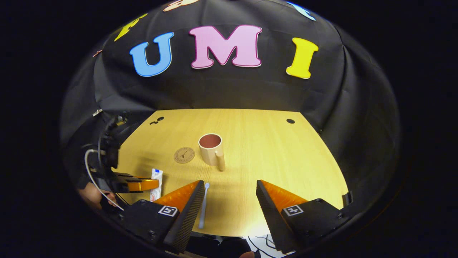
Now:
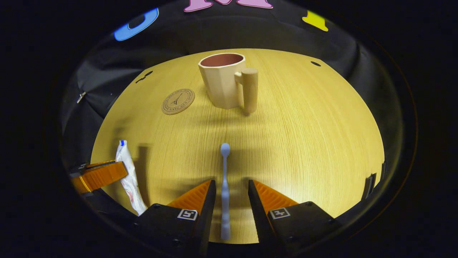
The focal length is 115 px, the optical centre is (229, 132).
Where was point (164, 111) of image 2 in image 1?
[175, 160]
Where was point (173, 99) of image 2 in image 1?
[181, 153]
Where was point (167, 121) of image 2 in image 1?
[178, 167]
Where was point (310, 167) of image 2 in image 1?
[250, 199]
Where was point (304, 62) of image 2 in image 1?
[279, 122]
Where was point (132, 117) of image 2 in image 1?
[150, 156]
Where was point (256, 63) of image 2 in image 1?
[238, 127]
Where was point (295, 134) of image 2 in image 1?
[245, 182]
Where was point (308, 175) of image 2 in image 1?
[249, 203]
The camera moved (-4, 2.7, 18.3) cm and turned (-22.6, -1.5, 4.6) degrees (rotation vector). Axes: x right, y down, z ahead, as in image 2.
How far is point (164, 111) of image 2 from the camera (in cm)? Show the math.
Same point in image 1: (175, 160)
Lens distortion: too large to triangulate
Depth ≈ 22.2 cm
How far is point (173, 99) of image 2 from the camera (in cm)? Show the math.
Same point in image 1: (181, 153)
Lens distortion: too large to triangulate
Depth ≈ 23.9 cm
